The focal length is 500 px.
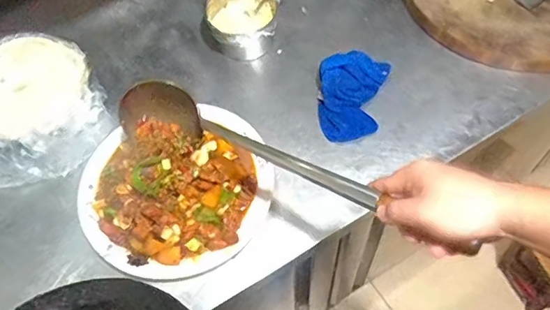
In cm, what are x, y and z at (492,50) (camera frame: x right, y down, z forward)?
(38.6, -18.5, 89.3)

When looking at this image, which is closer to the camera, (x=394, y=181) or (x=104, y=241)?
(x=394, y=181)

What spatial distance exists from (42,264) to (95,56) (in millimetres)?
399

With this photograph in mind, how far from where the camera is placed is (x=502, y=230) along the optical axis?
1.500 ft

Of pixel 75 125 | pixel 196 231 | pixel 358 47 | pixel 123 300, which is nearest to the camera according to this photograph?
pixel 123 300

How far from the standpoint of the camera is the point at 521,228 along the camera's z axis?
0.446m

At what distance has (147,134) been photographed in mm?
740

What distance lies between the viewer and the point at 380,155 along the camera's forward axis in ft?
2.712

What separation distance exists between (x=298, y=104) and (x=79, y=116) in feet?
1.233

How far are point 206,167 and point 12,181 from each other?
0.329m

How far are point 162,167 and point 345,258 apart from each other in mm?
724

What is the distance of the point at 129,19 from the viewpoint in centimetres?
101.4

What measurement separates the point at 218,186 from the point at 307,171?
0.215 meters

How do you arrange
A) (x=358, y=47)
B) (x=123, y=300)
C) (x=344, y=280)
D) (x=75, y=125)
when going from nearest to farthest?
1. (x=123, y=300)
2. (x=75, y=125)
3. (x=358, y=47)
4. (x=344, y=280)

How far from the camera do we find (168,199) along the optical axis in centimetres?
73.4

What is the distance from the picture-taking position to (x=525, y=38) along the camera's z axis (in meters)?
0.897

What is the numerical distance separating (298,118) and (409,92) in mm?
200

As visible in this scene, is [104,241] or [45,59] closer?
[104,241]

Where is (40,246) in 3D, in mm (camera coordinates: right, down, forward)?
(-364, 142, 779)

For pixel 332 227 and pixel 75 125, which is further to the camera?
pixel 75 125

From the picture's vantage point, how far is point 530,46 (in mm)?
888

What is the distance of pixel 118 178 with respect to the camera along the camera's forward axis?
2.574 feet

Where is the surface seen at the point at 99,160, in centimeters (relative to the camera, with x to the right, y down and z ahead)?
(-28.8, 0.9, 82.6)
